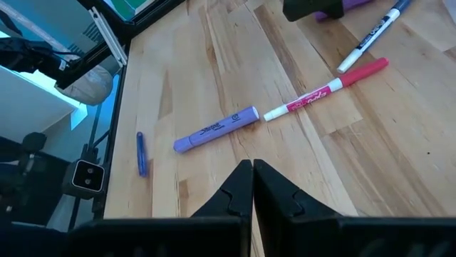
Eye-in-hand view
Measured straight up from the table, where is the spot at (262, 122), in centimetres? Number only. 0
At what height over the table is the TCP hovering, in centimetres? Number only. 12
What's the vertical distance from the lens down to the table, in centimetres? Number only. 22
